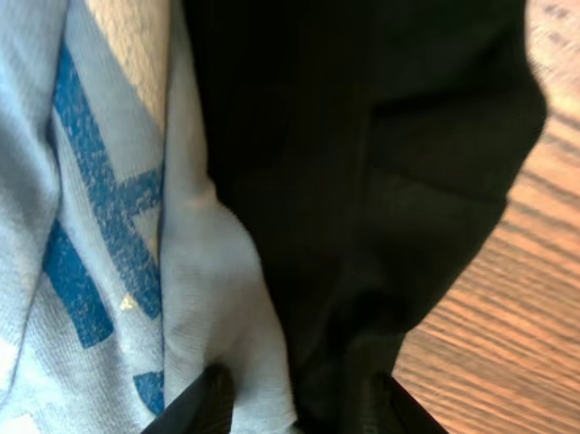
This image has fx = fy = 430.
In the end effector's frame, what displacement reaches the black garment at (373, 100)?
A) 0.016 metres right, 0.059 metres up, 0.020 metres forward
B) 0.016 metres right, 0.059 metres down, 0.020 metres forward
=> A)
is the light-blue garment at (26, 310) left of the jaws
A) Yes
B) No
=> A)
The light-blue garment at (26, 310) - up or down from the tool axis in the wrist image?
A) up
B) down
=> A)
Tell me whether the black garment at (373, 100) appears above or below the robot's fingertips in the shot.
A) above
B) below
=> A)
